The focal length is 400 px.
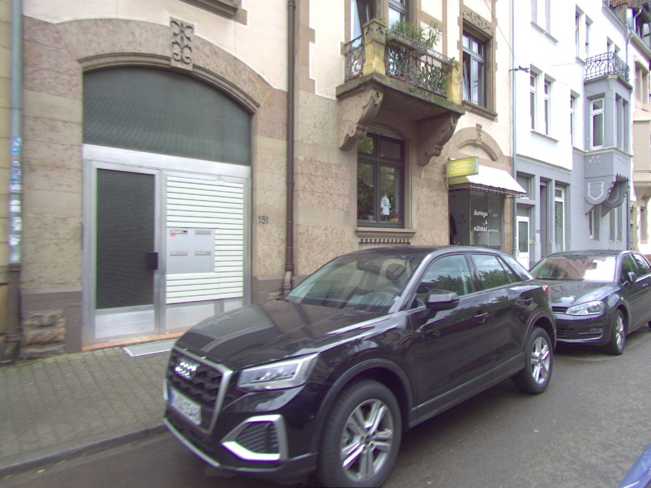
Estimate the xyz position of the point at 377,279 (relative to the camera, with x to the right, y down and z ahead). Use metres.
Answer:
(0.61, 0.40, 4.69)

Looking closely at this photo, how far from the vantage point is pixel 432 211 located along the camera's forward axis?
31.1 ft

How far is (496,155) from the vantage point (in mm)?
11779

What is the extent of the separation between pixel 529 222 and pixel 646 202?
13562mm

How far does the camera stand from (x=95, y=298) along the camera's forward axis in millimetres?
5577

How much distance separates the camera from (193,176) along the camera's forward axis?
642cm

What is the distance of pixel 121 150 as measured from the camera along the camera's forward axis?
580 centimetres

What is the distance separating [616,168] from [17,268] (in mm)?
18579

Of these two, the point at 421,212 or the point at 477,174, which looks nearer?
the point at 421,212

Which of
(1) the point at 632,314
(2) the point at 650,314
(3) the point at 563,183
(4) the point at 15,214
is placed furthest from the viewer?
(3) the point at 563,183

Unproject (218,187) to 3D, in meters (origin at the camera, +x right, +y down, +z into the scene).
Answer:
(-1.74, -0.89, 6.65)

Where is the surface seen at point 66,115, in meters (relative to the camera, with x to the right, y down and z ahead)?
(-3.28, -1.58, 5.26)

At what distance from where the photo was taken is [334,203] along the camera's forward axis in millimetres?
7632

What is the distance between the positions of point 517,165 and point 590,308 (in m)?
7.95

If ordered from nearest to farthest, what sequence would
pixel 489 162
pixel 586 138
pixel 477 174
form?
pixel 477 174 → pixel 489 162 → pixel 586 138

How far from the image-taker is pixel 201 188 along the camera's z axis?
21.2 feet

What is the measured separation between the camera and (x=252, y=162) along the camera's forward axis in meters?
7.02

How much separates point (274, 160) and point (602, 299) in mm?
5461

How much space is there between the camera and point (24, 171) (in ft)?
16.4

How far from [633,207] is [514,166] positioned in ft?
42.0

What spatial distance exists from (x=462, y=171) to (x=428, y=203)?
1095 mm

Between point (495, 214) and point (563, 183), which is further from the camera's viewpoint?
point (563, 183)
